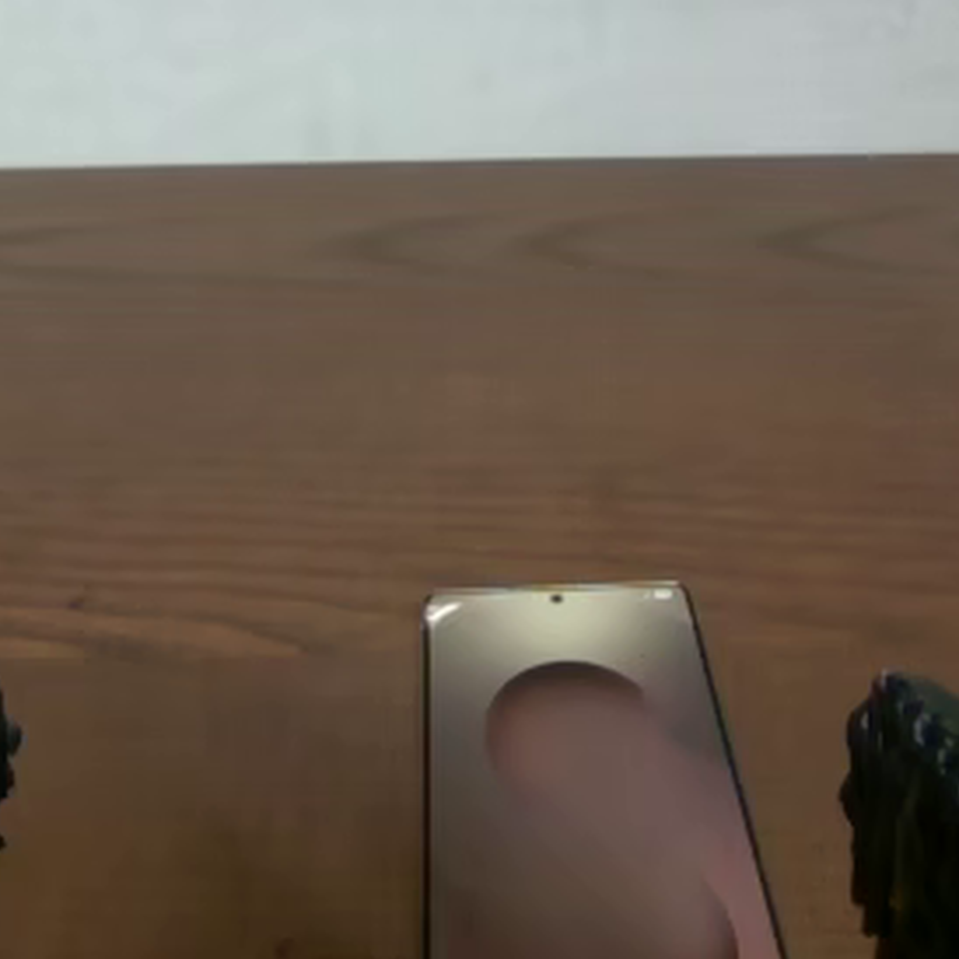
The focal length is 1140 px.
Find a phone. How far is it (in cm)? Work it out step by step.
Position in the image: (596, 866)
Opposite edges: (429, 778), (734, 774)
Size in the image = sqrt((734 - 429)**2 + (778 - 774)**2) = 305 px
Real size ~ 7.8 cm
Distance = focal length * real size / size in the image = 1140 * 7.8 / 305 = 29.2 cm
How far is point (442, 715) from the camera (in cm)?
30.8
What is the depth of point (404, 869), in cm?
27.0
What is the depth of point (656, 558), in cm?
35.9
